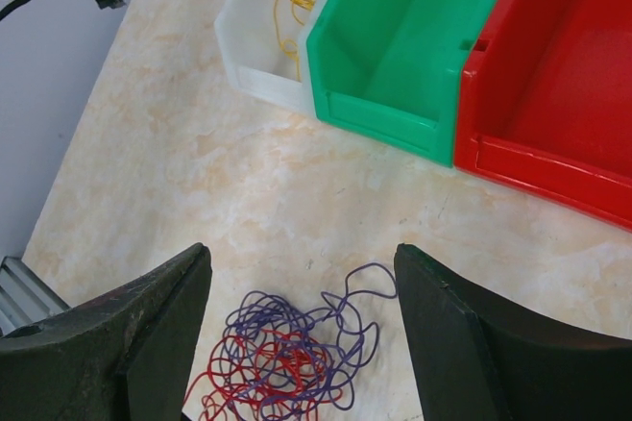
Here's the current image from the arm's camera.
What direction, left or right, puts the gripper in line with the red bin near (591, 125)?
right
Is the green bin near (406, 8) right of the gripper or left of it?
right
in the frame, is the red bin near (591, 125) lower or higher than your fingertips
higher
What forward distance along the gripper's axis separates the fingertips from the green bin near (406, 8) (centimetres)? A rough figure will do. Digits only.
26
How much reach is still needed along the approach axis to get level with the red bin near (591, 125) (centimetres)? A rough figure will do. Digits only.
11
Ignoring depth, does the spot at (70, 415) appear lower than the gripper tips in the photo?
yes
